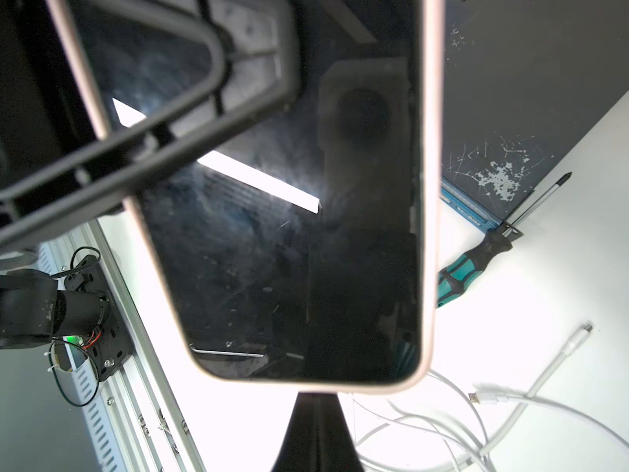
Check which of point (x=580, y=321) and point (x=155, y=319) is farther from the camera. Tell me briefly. Point (x=155, y=319).
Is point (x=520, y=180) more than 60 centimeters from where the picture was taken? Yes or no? no
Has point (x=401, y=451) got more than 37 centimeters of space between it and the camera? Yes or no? no
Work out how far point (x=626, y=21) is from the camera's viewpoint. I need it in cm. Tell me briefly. 27 centimeters from the camera.
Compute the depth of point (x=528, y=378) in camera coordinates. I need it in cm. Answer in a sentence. It's roughly 26 centimeters from the lens.
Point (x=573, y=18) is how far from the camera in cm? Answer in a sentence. It's about 28 centimeters away.
